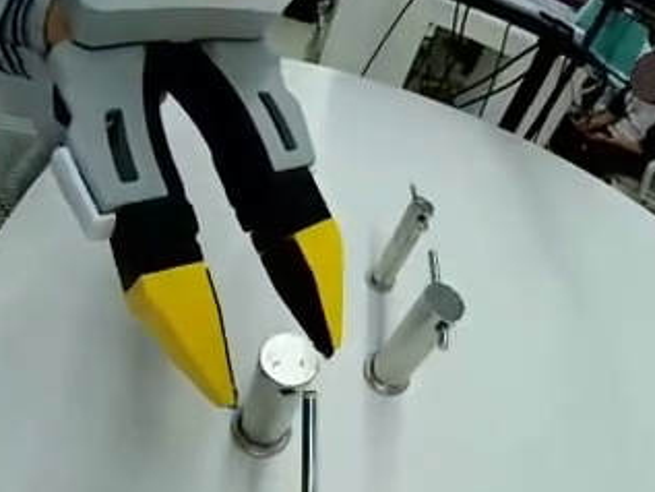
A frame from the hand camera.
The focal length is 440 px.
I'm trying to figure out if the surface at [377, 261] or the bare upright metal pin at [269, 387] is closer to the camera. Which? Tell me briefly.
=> Should be the bare upright metal pin at [269, 387].
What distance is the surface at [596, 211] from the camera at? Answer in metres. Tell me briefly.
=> Somewhere near 0.484 m.
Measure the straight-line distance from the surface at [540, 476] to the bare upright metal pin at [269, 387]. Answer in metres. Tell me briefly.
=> Best guess: 0.174 m.
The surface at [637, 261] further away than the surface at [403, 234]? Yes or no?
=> yes
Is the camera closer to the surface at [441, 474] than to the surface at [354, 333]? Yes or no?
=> yes
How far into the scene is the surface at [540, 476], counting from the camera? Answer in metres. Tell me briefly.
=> Close to 0.200 m.
